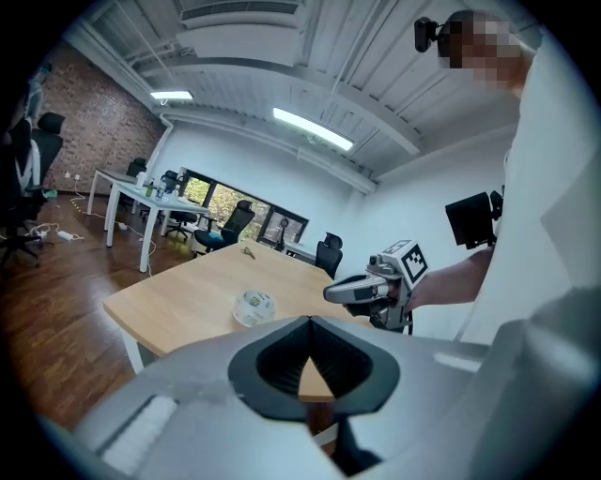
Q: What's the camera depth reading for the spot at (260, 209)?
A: 307 centimetres
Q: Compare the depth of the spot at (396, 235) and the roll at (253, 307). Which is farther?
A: the spot at (396, 235)
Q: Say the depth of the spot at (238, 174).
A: 280 centimetres
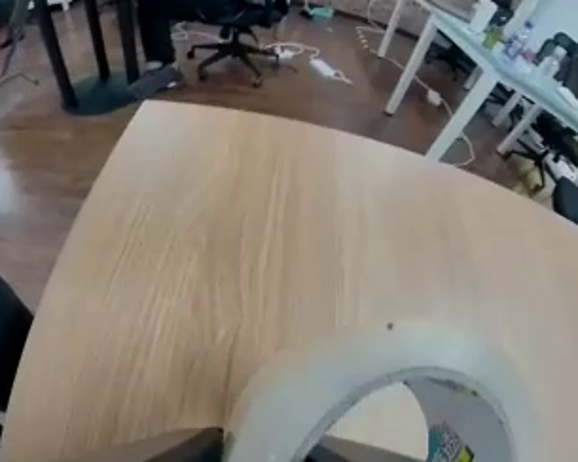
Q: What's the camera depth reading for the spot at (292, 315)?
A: 19 centimetres
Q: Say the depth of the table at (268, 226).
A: 23 centimetres
